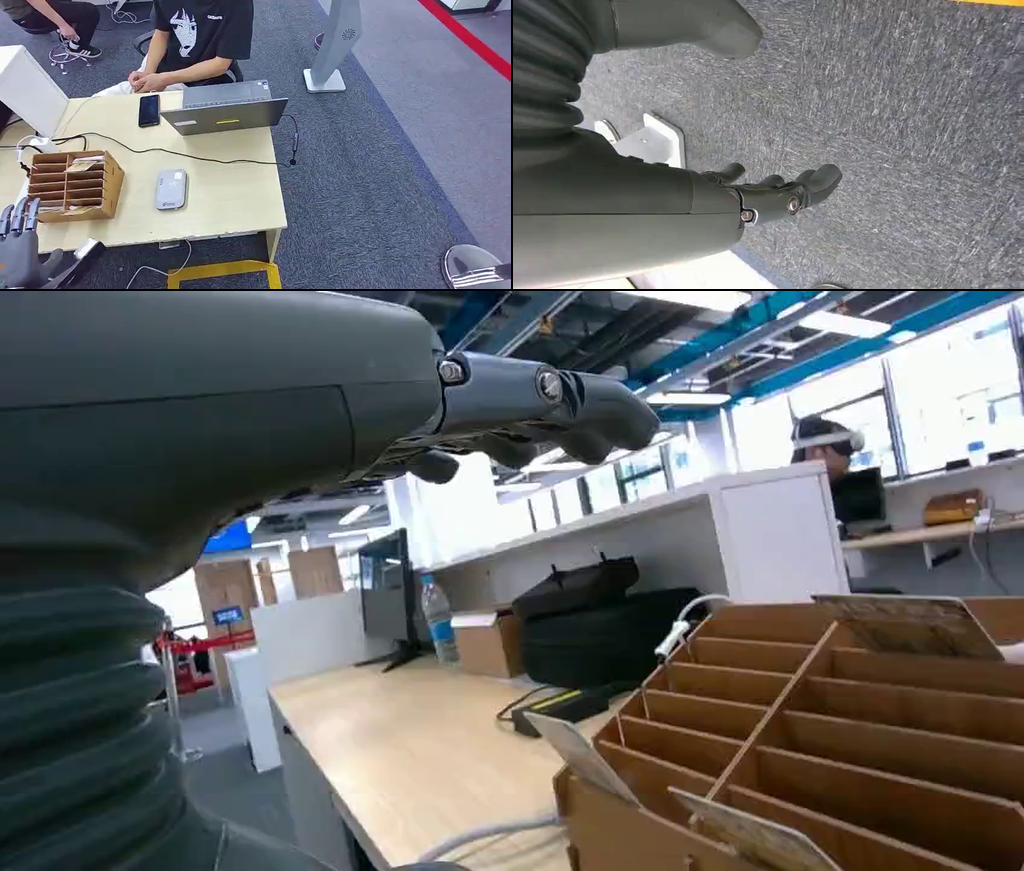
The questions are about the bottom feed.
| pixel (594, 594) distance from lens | 27.7 inches |
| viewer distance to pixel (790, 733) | 9.9 inches |
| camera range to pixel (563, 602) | 28.4 inches |
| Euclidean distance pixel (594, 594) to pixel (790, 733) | 18.1 inches |
